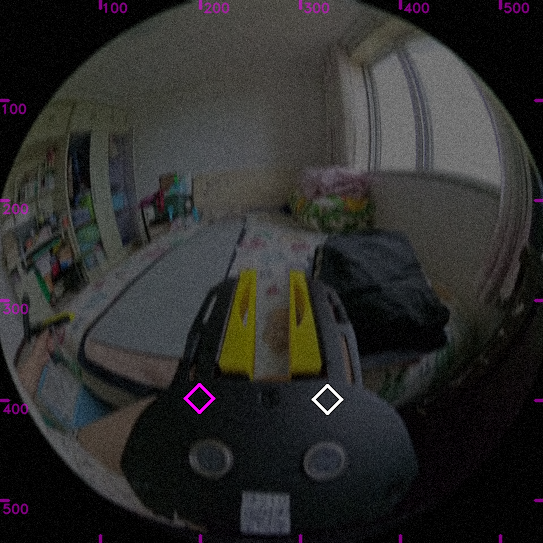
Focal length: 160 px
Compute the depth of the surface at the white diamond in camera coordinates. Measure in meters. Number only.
0.043
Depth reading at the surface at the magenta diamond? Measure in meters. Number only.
0.043
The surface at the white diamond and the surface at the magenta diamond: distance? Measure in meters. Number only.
0.044
